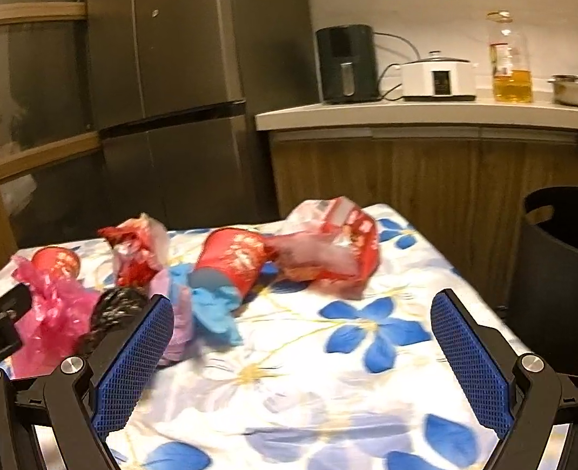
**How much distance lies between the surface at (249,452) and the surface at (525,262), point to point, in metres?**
0.292 metres.

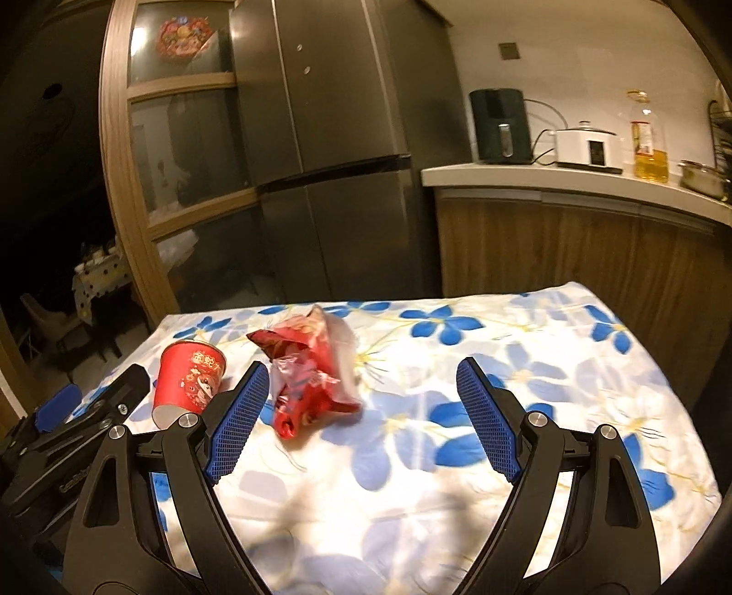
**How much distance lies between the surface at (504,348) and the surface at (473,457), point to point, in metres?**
0.139 metres.

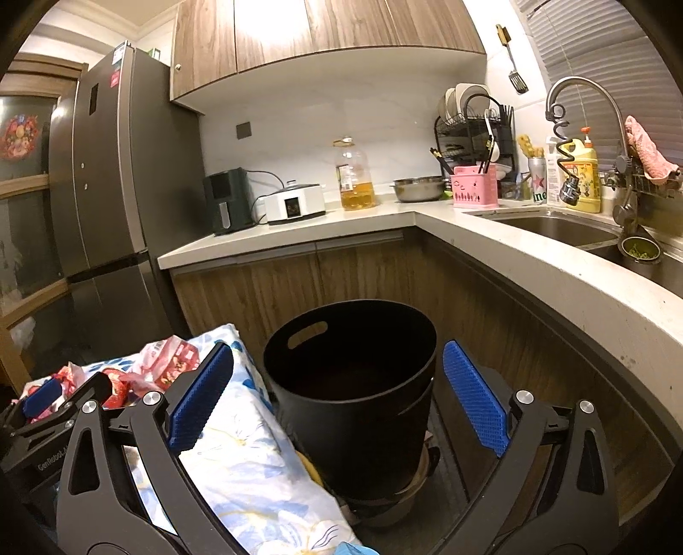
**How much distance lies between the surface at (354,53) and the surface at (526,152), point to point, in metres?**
0.825 metres.

